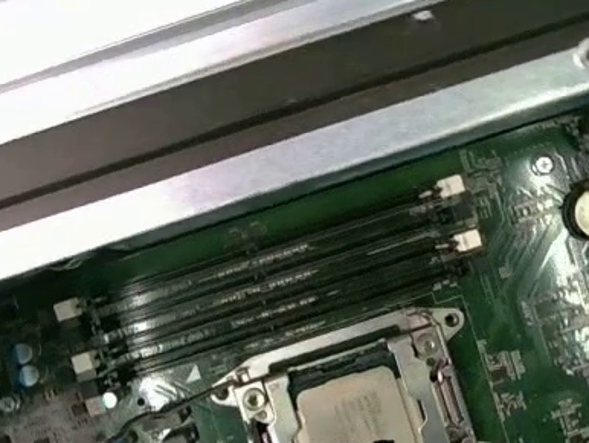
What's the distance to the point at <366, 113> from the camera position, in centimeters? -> approximately 8.6 cm
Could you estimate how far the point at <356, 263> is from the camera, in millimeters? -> approximately 233 mm
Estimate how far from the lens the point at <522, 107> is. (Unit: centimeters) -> approximately 8.5 cm
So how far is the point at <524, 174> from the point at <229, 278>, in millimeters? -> approximately 121 mm
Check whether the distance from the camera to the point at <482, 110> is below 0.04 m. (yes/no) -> no
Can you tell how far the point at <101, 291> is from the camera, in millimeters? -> approximately 239 mm
